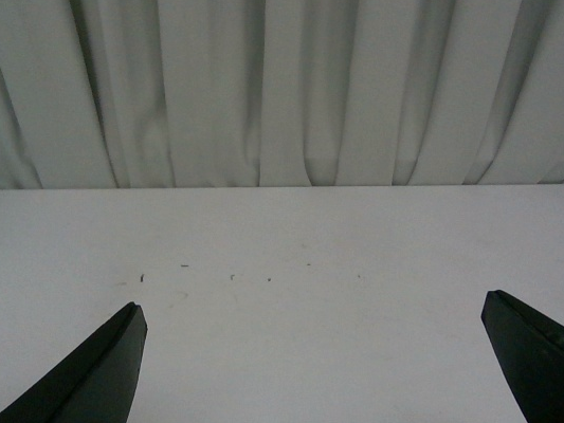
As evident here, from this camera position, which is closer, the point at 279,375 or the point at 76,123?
the point at 279,375

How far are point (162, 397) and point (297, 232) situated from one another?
0.314 meters

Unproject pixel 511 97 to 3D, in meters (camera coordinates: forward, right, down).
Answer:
(0.626, 0.334, -0.166)

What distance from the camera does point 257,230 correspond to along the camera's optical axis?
0.629 meters

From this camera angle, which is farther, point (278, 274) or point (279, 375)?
point (278, 274)

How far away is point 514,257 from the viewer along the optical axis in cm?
57.6

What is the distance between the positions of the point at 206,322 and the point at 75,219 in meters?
0.331

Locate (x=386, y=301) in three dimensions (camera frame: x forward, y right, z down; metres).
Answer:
(0.490, 0.120, 0.104)

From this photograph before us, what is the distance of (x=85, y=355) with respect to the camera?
0.260ft

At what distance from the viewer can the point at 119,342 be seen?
8.5 centimetres

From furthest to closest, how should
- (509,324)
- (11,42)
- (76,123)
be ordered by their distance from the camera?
(76,123), (11,42), (509,324)

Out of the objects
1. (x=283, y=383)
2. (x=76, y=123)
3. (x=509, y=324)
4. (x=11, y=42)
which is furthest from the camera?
(x=76, y=123)

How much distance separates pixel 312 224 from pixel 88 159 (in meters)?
0.357

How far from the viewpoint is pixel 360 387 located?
1.277 feet

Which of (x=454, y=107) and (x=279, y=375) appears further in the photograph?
(x=454, y=107)

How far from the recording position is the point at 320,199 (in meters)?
0.710

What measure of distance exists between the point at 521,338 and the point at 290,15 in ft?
1.692

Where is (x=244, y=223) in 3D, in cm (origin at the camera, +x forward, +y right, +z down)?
(64.5, -5.7, 1.9)

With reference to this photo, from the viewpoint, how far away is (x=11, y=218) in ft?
2.131

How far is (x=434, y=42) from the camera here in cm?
57.7

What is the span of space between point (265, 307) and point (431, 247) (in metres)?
0.261

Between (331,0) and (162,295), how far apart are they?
0.423 metres

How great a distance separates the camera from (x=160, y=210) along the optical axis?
2.224ft
